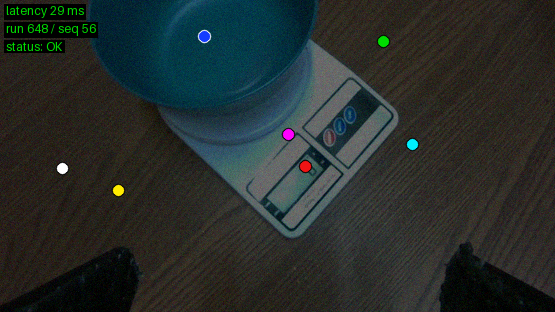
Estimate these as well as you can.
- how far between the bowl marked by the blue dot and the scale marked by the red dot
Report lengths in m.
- Roughly 0.147 m.
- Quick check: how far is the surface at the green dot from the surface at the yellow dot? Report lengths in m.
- ~0.297 m
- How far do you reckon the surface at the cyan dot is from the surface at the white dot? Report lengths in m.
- Approximately 0.334 m.
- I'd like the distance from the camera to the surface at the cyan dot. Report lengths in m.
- Its depth is about 0.298 m.
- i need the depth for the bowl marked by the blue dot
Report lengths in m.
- The depth is 0.295 m.
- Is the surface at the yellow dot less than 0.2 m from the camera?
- no
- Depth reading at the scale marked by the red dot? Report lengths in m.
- Maybe 0.283 m.
